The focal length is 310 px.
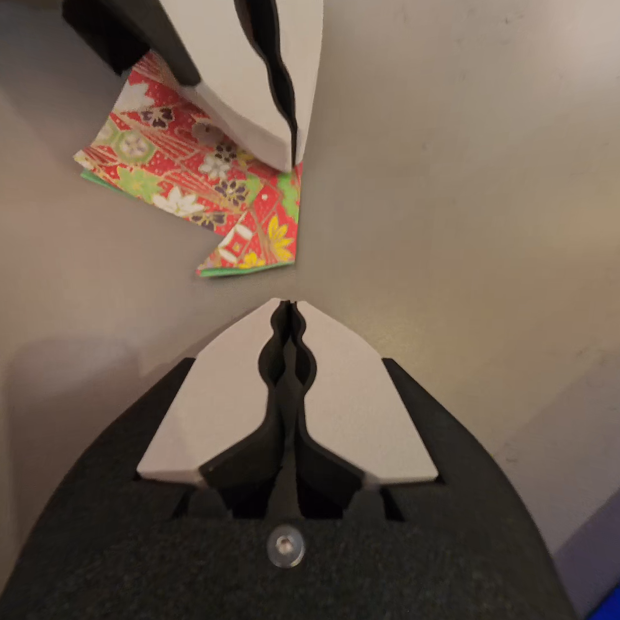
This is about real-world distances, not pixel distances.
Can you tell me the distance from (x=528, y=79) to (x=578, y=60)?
0.125 feet

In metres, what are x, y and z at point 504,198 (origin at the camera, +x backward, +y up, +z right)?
(-0.178, 0.058, 0.103)

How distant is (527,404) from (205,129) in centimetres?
20.8

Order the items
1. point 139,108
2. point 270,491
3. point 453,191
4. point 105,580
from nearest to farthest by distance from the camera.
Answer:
1. point 105,580
2. point 270,491
3. point 139,108
4. point 453,191

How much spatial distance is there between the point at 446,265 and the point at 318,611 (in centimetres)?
15.5

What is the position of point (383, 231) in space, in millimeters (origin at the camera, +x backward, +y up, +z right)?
(-161, 38, 36)

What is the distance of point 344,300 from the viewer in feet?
0.495

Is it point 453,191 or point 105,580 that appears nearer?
point 105,580

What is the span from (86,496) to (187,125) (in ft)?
0.522

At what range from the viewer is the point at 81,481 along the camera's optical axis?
2.20 inches

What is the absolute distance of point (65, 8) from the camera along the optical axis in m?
0.100

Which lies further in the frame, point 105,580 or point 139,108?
point 139,108

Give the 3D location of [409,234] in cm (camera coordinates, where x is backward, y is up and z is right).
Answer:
(-16.4, 3.7, 5.0)

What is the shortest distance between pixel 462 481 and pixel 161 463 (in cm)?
6.2

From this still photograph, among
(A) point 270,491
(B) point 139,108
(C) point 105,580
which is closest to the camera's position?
(C) point 105,580

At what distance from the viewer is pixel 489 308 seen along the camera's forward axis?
0.164 metres

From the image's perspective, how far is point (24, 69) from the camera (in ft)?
0.464

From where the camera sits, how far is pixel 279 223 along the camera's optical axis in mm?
151

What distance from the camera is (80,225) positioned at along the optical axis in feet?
0.438

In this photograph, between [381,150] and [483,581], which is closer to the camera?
[483,581]

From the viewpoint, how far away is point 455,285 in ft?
0.536

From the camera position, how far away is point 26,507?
109mm

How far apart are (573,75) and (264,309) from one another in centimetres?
23.3
